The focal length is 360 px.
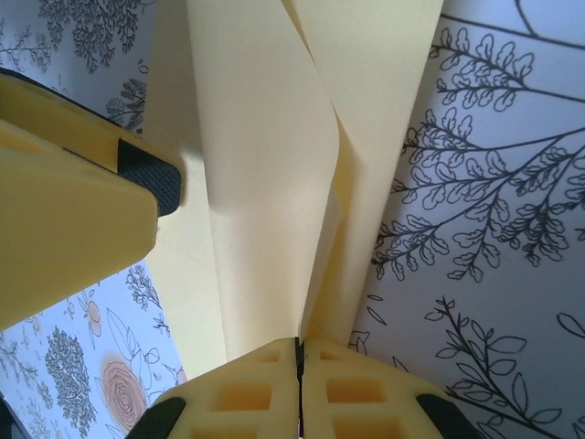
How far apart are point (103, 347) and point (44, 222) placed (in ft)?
0.439

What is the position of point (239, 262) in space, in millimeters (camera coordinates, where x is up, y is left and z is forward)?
(-13, 17, 107)

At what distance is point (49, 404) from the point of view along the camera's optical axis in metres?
0.222

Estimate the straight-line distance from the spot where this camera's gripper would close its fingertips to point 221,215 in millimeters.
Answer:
47

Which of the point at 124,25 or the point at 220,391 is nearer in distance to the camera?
the point at 220,391

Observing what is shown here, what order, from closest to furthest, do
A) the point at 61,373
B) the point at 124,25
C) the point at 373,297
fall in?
the point at 373,297 → the point at 124,25 → the point at 61,373

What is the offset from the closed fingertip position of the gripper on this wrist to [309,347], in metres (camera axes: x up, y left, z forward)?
(0.006, -0.002, -0.011)

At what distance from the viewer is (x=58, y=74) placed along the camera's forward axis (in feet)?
0.523

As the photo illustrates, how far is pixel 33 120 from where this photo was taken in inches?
4.17

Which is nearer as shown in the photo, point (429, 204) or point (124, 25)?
point (429, 204)

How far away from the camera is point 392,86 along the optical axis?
75 millimetres

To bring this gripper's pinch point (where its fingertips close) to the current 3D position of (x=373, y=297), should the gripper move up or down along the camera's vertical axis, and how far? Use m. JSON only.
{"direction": "up", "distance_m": 0.017}

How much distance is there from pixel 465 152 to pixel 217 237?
0.244 ft

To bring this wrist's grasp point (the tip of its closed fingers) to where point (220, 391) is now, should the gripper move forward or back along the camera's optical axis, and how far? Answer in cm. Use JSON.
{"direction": "back", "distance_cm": 2.6}

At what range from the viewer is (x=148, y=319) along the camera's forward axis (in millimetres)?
143

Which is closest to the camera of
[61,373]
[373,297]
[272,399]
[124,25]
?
[272,399]

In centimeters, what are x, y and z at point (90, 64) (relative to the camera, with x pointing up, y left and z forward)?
(6.3, 8.3, 14.3)

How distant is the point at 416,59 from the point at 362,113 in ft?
0.049

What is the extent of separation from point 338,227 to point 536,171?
0.041m

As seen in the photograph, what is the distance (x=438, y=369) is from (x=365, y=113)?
0.059 metres

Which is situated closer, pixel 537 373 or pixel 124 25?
pixel 537 373

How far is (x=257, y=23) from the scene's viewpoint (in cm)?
9.2

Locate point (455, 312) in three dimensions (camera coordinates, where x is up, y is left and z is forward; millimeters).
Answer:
(-20, -34, 75)

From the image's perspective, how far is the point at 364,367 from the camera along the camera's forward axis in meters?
0.073

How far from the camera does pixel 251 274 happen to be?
0.344 ft

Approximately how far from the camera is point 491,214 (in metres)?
0.068

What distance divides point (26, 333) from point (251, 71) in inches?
9.43
